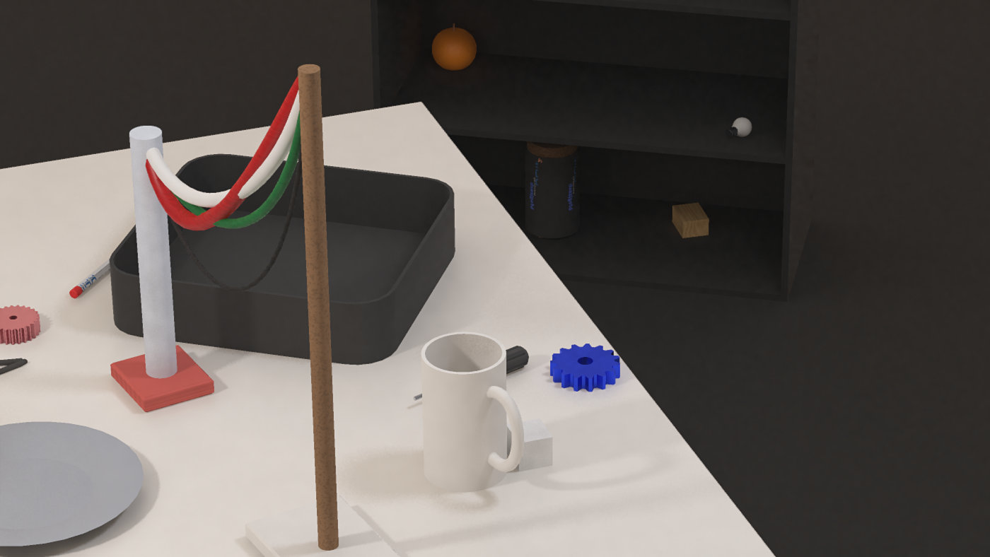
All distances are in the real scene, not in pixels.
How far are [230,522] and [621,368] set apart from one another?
1.298ft

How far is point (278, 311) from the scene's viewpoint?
9.246ft

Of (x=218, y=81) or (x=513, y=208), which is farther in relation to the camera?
(x=218, y=81)

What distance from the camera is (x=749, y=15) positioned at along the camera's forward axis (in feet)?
13.46

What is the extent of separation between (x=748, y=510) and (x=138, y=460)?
4.342 ft

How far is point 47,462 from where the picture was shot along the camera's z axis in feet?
8.80

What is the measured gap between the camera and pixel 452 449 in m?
2.63

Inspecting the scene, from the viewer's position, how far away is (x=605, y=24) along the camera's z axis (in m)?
4.41

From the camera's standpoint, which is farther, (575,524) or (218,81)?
(218,81)

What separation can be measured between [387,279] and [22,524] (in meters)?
0.49

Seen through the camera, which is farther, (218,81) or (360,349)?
(218,81)

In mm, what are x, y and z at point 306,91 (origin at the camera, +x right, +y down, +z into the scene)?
(-134, -133, 2357)

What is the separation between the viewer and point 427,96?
4.36 meters

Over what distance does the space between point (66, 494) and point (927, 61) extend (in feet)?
8.34

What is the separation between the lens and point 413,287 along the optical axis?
2.87 metres

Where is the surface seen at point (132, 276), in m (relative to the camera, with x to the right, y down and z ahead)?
(-0.312, -0.002, 2.844)

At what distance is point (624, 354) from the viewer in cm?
416.8
